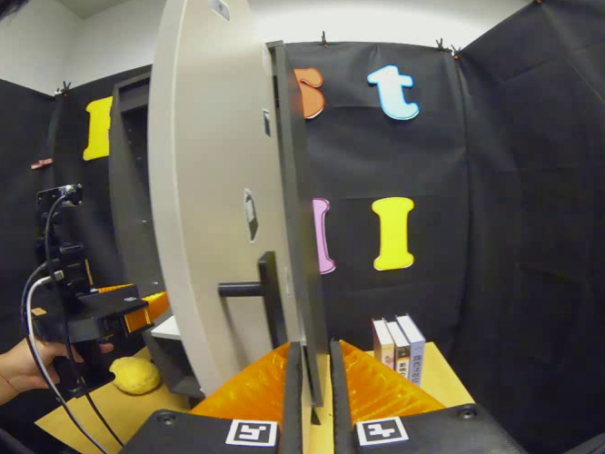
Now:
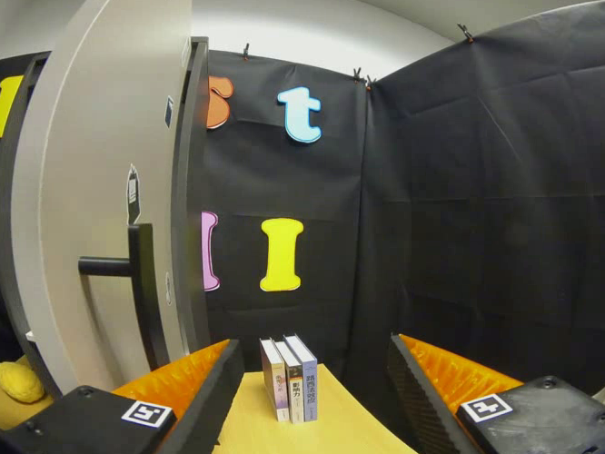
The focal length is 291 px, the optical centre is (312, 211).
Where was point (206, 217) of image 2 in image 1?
[317, 204]
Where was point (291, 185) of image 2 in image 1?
[396, 164]
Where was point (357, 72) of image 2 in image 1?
[440, 43]
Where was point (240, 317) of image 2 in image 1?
[355, 297]
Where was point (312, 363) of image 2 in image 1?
[421, 343]
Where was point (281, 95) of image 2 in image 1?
[370, 77]
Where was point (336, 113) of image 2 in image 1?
[430, 87]
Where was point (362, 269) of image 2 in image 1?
[475, 244]
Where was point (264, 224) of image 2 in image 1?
[375, 205]
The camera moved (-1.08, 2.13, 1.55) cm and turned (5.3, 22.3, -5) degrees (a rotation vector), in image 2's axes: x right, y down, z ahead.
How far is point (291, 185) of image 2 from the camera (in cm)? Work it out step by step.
Same point in image 1: (396, 164)
Lens distortion: too large to triangulate
Estimated depth ≈ 107.2 cm
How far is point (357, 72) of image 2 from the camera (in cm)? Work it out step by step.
Same point in image 1: (440, 43)
Lens distortion: too large to triangulate
Estimated depth ≈ 126.1 cm
